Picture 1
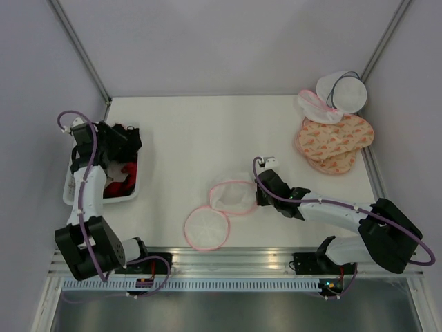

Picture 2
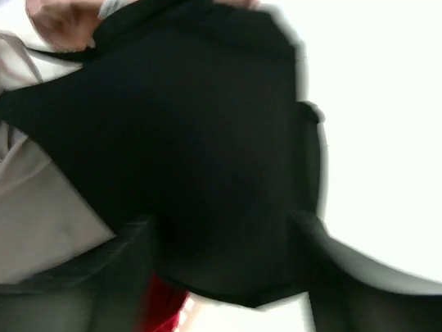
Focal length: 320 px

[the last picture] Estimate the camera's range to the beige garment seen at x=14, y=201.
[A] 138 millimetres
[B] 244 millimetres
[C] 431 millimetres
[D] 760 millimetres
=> A
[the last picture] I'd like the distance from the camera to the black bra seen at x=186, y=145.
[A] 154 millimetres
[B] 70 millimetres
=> A
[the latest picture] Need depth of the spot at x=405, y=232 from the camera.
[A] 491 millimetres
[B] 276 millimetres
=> A
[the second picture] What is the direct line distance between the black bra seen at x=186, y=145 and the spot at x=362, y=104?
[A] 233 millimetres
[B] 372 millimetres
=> B
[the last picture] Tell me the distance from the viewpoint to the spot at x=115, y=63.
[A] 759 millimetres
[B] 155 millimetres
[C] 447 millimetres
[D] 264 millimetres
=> B
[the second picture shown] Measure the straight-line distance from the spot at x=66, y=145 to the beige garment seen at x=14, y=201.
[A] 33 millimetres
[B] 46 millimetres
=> A
